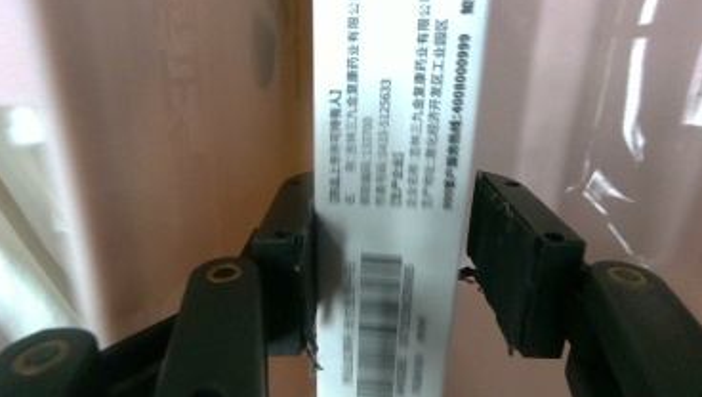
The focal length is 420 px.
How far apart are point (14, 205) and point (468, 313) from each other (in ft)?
0.676

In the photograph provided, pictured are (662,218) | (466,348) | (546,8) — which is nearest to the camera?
(546,8)

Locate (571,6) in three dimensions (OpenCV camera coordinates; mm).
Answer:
(76, -66, 138)

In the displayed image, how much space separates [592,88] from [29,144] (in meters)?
0.234

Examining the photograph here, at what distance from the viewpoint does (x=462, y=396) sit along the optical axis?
0.211 meters

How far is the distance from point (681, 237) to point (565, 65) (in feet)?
0.278

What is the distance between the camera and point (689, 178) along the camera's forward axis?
0.501ft

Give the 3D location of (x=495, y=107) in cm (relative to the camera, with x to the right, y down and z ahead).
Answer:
(5.5, -3.4, 15.5)

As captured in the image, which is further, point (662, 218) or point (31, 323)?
point (31, 323)

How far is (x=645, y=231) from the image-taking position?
163 millimetres

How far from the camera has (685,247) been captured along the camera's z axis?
163 mm

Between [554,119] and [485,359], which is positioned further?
[485,359]

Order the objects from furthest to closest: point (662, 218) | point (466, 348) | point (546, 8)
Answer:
point (466, 348) > point (662, 218) > point (546, 8)

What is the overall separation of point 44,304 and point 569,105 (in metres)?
0.248

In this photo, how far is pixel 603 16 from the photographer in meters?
0.138

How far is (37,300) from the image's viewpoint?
0.647ft

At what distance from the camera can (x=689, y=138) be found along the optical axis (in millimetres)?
148

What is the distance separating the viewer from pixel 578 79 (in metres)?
0.146

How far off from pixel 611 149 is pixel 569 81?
0.104 ft

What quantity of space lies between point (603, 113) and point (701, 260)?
7.5 cm

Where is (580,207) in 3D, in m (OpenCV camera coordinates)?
(0.092, 0.003, 0.164)

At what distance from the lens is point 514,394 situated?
204 mm

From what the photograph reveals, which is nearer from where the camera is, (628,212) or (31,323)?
(628,212)
